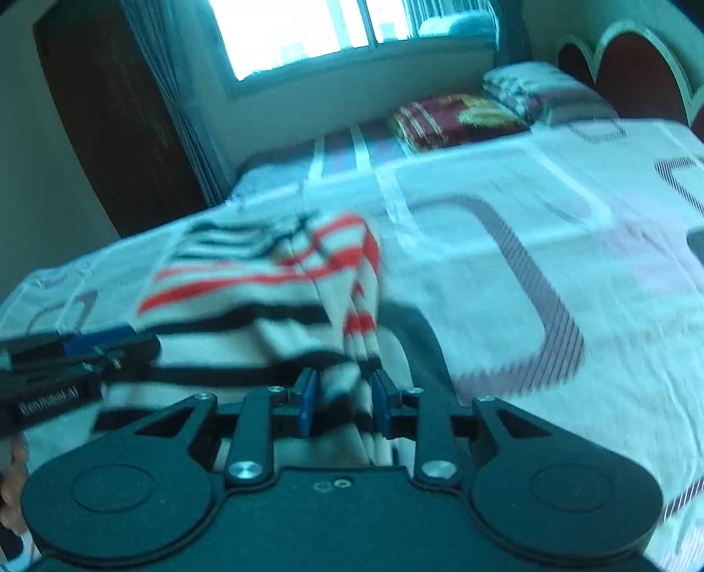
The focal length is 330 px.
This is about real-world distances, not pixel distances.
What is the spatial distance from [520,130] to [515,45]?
0.836 metres

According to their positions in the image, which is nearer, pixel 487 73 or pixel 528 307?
pixel 528 307

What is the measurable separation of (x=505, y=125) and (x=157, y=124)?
6.179 ft

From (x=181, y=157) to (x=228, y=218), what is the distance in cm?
169.1

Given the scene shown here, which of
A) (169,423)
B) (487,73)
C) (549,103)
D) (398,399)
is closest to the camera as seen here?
(169,423)

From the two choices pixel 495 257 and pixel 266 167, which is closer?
pixel 495 257

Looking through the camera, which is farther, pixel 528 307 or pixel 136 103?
pixel 136 103

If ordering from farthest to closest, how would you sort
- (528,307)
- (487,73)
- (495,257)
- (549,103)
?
(487,73) > (549,103) > (495,257) > (528,307)

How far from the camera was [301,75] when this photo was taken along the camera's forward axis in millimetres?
1470

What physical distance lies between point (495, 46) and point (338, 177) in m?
1.775

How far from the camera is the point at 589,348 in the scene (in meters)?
0.183

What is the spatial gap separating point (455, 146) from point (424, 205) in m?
0.913

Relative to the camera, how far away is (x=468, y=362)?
209mm

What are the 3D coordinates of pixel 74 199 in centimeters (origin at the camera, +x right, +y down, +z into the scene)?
(-188.2, -69.8, 160.0)

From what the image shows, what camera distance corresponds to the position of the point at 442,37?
1348mm

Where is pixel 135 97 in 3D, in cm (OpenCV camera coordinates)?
(-128.6, -123.3, 140.2)

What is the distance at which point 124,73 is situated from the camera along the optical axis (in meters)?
1.269

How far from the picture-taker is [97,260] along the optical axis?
0.528 metres

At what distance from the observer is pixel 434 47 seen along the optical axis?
53.87 inches

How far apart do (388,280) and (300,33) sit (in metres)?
1.955

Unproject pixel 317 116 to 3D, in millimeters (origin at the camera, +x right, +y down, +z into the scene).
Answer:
(-162, -1024, 1626)

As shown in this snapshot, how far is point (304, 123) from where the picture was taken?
5.402 feet

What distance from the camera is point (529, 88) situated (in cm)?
100.9
